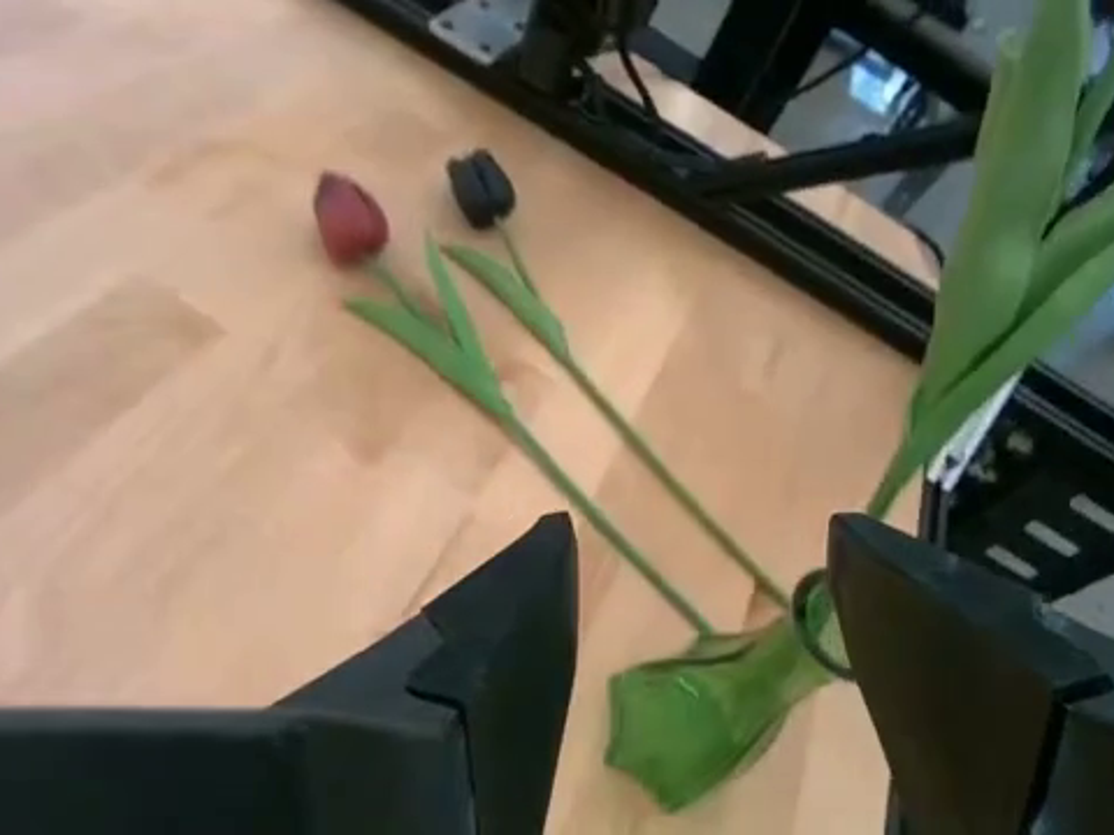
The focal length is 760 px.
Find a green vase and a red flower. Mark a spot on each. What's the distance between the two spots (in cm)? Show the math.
Green vase: at (692, 720), depth ~ 30.4 cm
Red flower: at (346, 219), depth ~ 38.1 cm
Offset across the image ~ 28.1 cm
Depth offset = 38.1 - 30.4 = 7.7 cm
Total distance = sqrt(offset across the image**2 + depth offset**2) = sqrt(28.1**2 + 7.7**2) = 29.1 cm
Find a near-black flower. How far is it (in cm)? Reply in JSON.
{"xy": [481, 189], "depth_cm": 44.5}
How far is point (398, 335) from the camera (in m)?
0.388
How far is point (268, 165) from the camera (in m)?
0.423
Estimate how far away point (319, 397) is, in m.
0.350
